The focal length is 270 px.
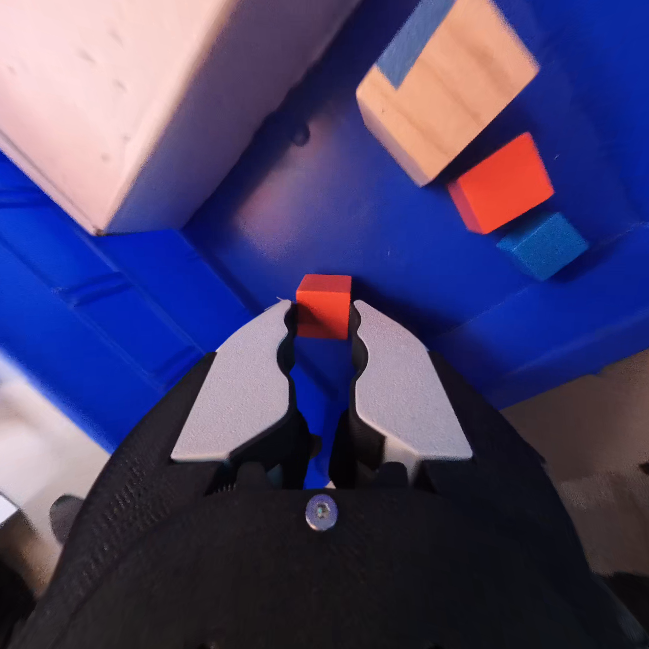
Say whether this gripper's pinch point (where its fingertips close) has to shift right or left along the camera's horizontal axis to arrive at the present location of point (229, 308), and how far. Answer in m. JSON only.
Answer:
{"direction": "left", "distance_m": 0.058}

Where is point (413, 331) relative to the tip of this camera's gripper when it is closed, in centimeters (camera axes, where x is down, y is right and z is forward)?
(1.4, 5.3, 1.6)

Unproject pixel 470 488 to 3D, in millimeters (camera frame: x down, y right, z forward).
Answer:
(34, 30, 56)

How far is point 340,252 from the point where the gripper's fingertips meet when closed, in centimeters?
3.3

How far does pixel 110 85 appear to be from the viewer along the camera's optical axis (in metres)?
0.093

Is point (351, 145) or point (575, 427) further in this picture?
point (575, 427)

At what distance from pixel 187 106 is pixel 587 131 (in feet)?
0.509

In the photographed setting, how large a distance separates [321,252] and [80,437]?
13.82 inches

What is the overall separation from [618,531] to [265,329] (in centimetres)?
49.8

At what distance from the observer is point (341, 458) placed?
10.7cm

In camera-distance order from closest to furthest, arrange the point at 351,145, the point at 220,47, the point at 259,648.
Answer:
1. the point at 259,648
2. the point at 220,47
3. the point at 351,145

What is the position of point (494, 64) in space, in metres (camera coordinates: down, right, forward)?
(-0.078, 0.051, 0.081)

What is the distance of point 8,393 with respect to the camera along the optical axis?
0.302m

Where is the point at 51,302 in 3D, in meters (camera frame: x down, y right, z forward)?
(-0.008, -0.102, 0.102)

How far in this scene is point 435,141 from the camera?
0.301ft

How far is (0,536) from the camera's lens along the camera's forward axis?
1.574ft

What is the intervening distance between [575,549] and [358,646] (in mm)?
41

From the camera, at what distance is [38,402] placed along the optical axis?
29.4 centimetres

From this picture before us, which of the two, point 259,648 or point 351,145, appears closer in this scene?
point 259,648

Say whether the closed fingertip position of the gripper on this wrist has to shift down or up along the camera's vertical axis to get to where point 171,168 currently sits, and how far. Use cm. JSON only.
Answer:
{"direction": "up", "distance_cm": 5.6}

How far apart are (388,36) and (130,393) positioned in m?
0.178

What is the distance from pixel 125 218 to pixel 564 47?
0.606 feet

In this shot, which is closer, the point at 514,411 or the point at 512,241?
the point at 512,241

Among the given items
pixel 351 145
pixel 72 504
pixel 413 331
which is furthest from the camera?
pixel 72 504

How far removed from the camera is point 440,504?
0.050 meters

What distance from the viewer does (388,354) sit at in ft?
0.303

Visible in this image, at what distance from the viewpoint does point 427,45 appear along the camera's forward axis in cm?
8.3
